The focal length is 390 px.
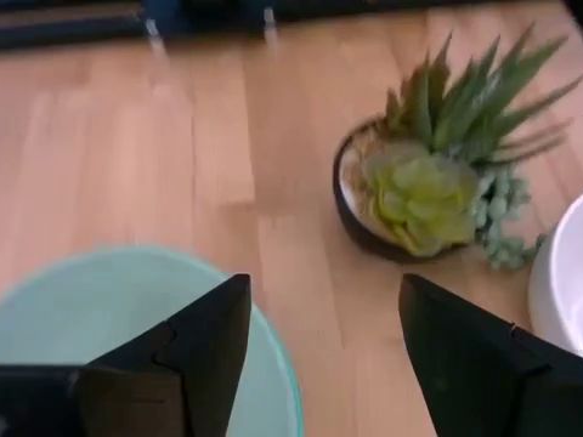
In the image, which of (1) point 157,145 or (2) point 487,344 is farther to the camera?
(1) point 157,145

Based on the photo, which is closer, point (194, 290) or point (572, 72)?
point (194, 290)

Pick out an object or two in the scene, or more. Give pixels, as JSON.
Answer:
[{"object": "mint bowl", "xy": [105, 328]}]

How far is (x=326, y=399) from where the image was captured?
24.2cm

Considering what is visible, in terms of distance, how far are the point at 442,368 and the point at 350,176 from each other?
0.571 feet

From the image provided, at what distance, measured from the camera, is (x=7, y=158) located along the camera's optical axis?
1.069 feet

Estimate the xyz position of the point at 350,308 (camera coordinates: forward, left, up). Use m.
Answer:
(0.266, -0.040, -0.061)

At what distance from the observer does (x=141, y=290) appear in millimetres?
185

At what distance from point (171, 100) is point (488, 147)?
0.261 metres

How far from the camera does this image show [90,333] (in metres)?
0.189

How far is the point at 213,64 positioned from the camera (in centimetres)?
36.8

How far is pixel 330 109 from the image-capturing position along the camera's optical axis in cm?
34.1

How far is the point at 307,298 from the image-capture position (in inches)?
10.64

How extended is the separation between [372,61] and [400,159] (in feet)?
0.578

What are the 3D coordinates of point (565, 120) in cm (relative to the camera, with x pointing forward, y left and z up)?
(33.2, -23.2, 8.3)

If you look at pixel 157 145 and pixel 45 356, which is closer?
pixel 45 356

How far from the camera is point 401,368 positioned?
24.9cm

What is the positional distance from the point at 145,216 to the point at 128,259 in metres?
0.130
